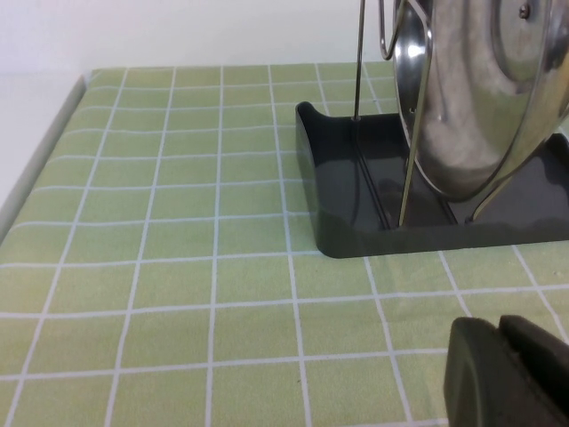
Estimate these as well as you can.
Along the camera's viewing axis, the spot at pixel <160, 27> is 0.573 m out.
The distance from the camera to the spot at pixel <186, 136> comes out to 0.488 m.
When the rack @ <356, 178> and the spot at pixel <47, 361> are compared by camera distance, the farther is the rack @ <356, 178>.
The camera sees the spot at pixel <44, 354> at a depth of 0.306 m.
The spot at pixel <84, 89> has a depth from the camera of 0.583 m.
